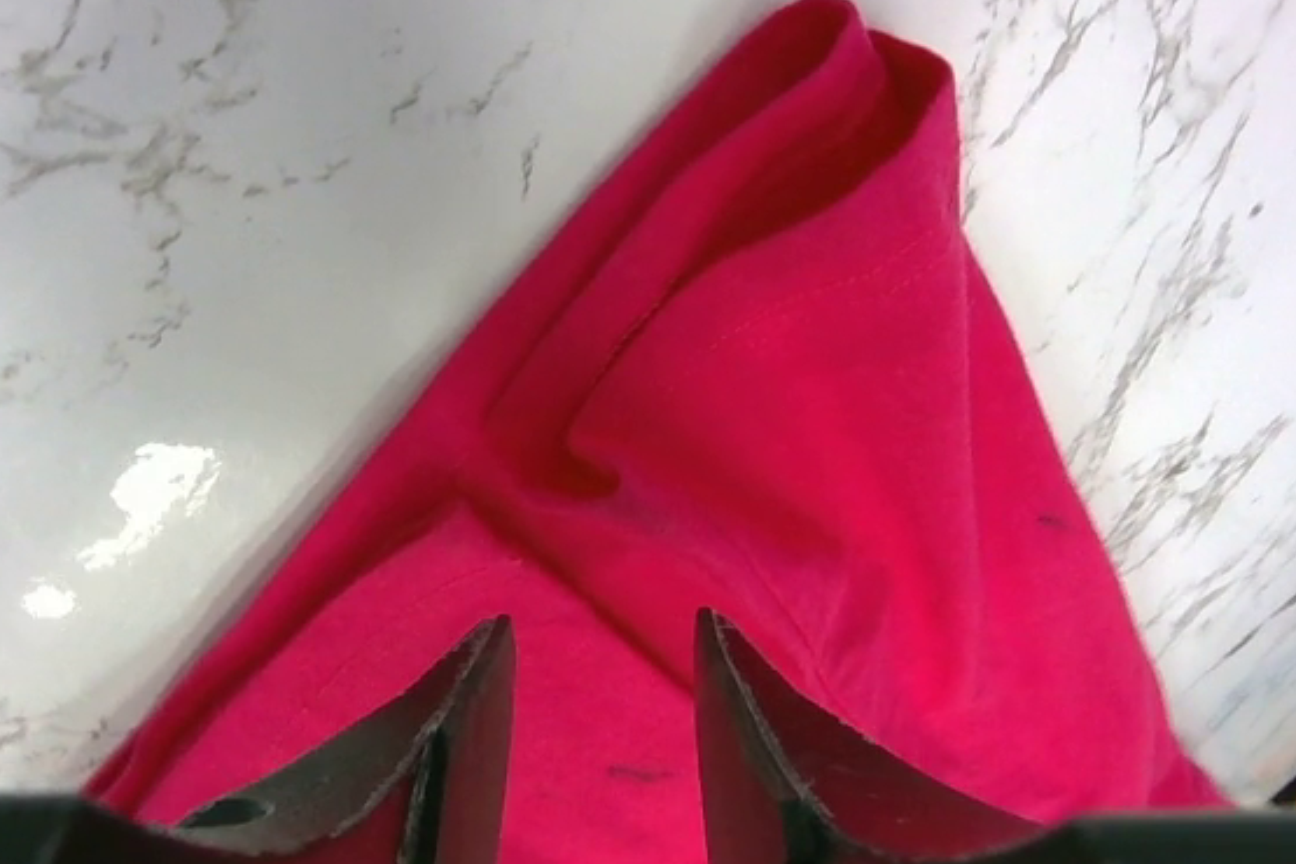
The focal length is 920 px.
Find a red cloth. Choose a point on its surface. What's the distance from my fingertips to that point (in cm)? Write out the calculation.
Where the fingertips would meet: at (598, 640), depth: about 14.9 cm
Red cloth: at (748, 402), depth: about 17.8 cm
Ahead = object depth - fingertip depth = 17.8 - 14.9 = 2.9 cm
Right of the fingertips: about 2.9 cm
Down from the fingertips: about -4.2 cm
Straight-line distance = sqrt(ahead^2 + right^2 + down^2) = sqrt(2.9^2 + 2.9^2 + (-4.2)^2) = 5.9 cm
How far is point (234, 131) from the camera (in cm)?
12.2
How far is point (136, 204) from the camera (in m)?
0.121
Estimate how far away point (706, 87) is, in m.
0.145
